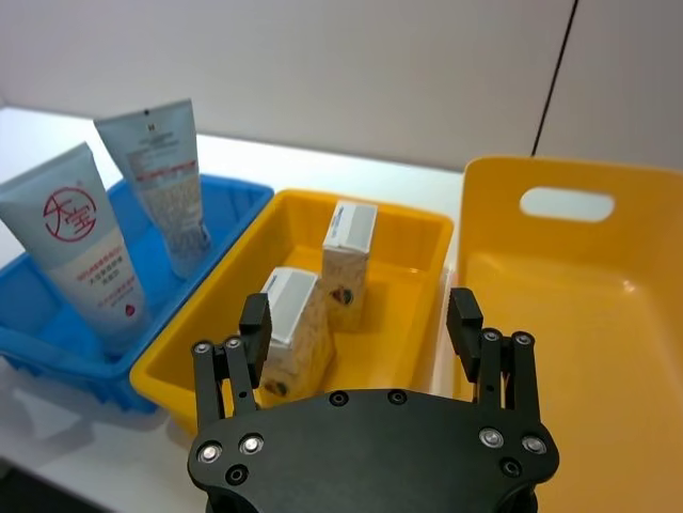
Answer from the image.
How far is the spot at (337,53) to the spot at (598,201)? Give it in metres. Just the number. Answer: 0.368
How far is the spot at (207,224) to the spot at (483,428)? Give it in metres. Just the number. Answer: 0.433
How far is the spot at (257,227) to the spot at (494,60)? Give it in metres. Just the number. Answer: 0.320
